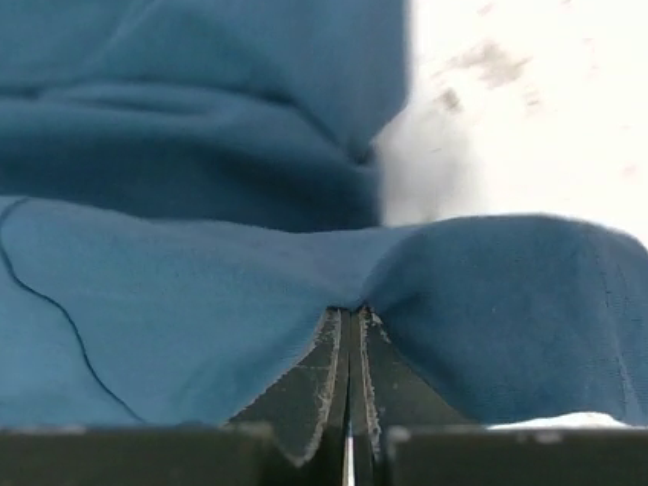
1. Need to know the nearer one: the spot at [424, 262] or the spot at [20, 440].
The spot at [20, 440]
2. Compute the depth of the spot at [379, 359] in camera coordinates.
10.5 cm
3. The spot at [171, 168] is how far from the camera?
26.4 cm
4. Could you tell me how far apart the spot at [268, 3] and the spot at [424, 262] really are?
15.4 cm
5. Roughly how far is the spot at [171, 168] from the spot at [416, 152] in the actual scene?
11.3 cm
6. The spot at [416, 152]: more than 20 cm from the lens or not? (Y/N)
Y
7. Using depth, how far is the spot at [20, 440] from the spot at [549, 126]?
28.2 cm
